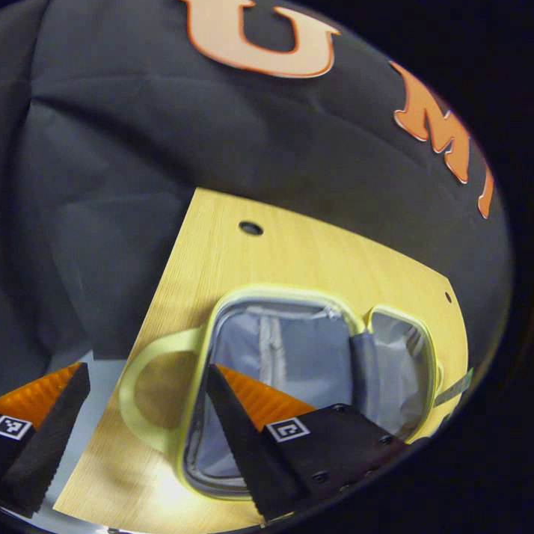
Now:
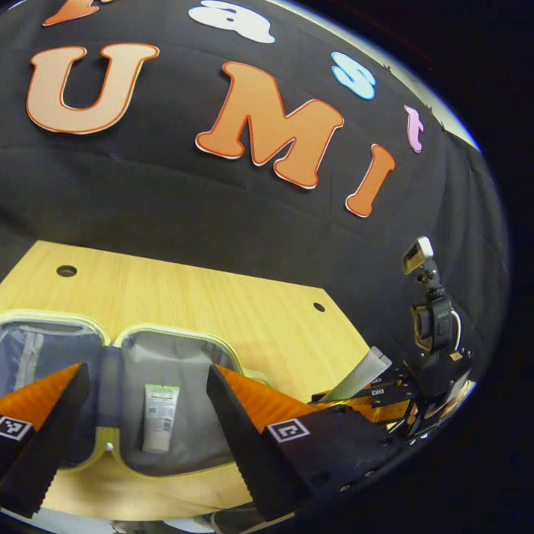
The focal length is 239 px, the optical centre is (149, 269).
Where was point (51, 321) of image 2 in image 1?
[290, 301]
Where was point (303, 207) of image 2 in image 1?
[457, 198]
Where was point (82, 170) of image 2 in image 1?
[277, 109]
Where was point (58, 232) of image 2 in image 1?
[231, 180]
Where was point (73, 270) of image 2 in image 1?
[257, 228]
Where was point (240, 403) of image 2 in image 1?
on the gripper
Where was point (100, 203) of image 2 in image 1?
[293, 152]
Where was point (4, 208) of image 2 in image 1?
[162, 147]
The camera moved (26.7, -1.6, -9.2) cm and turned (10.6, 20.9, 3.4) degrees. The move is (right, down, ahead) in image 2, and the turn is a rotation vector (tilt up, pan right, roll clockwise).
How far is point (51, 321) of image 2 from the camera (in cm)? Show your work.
Match in image 1: (290, 301)
Lens distortion: too large to triangulate
Depth by eye ≈ 40.5 cm
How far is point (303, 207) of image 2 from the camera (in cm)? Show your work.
Match in image 1: (457, 198)
Lens distortion: too large to triangulate
Depth by eye ≈ 58.9 cm
